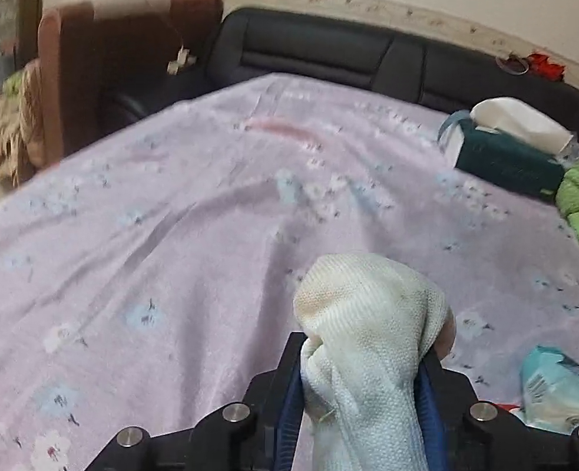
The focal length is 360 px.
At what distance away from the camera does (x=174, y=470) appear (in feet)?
0.213

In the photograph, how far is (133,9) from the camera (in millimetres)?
1198

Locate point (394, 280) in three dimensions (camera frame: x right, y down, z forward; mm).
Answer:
(31, 13, 105)

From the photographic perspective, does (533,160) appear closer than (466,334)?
No

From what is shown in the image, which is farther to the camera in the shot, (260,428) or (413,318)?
(413,318)

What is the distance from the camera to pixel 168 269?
22.5 cm

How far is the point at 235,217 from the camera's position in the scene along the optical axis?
0.275 m

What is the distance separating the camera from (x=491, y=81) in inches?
46.27

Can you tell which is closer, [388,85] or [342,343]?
[342,343]

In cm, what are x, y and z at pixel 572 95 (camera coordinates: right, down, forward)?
(112.9, -60.8, 107.6)

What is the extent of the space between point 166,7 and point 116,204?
1.518 metres

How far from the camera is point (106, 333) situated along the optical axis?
0.180 meters

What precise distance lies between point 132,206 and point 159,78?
4.800 feet

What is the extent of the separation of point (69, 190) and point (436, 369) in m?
0.323

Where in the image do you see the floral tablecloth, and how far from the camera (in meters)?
[156, 223], 0.261 meters

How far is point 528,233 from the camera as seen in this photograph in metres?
0.302

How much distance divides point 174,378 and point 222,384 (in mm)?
27

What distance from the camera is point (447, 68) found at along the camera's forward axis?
1229 mm
